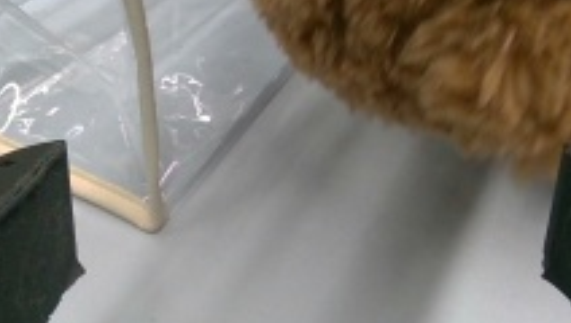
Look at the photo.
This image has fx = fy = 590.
- Looking at this photo, what's the depth of the spot at (195, 141) in centimetres? Round it. Tell me briefly.
- Estimated at 28 cm.
- Looking at this photo, what's the depth of the spot at (216, 144) in centimetres? Round it. Tell me briefly.
- Estimated at 28 cm.
- Looking at this photo, what's the depth of the spot at (98, 176) in centimetres? Round it. Tell me briefly.
- Estimated at 26 cm.
